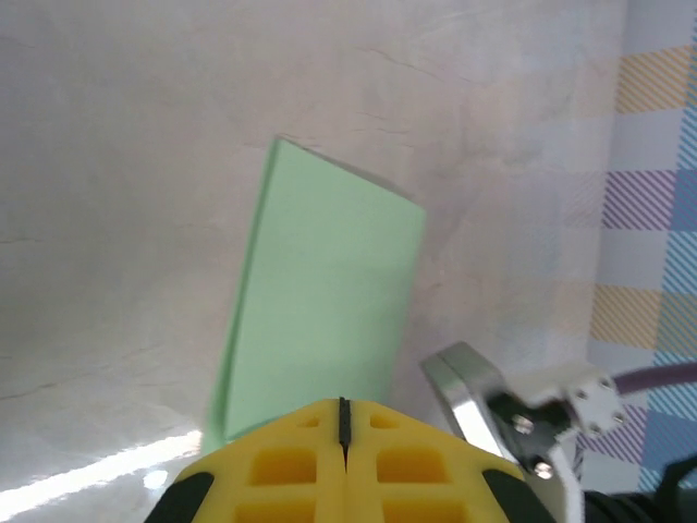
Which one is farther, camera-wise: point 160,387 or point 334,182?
Point 334,182 lies farther out.
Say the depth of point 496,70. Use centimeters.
27.7 cm or so.
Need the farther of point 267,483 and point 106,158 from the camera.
Point 106,158 is more distant.
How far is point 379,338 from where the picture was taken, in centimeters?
Point 379,338 sits about 20.4 cm away.
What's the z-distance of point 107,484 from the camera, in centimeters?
It's roughly 11.2 cm from the lens.
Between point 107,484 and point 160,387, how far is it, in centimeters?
2.7 cm or so.
